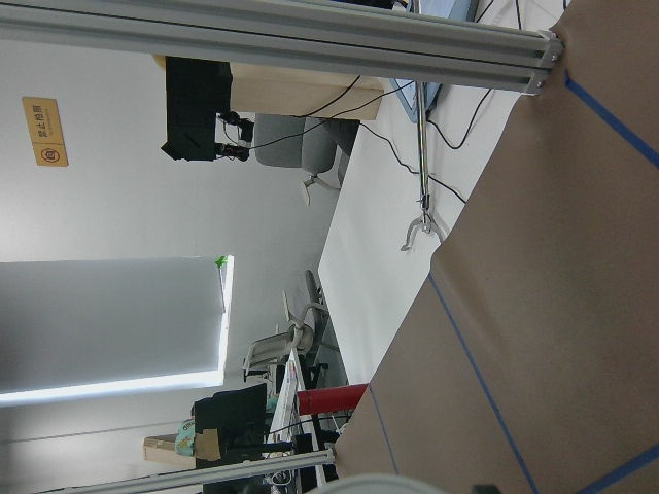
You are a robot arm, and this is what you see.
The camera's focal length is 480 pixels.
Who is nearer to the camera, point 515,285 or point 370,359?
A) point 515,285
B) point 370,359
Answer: A) point 515,285
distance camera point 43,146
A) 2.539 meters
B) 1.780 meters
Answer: A) 2.539 meters
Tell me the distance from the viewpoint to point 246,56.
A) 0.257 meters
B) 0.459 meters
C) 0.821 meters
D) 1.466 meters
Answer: B) 0.459 meters
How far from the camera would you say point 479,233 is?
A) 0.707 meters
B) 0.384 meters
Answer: A) 0.707 meters
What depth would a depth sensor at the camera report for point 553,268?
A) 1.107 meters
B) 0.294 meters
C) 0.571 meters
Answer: C) 0.571 meters
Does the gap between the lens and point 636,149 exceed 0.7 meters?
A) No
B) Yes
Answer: A) No
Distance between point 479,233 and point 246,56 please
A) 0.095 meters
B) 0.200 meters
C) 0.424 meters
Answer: C) 0.424 meters
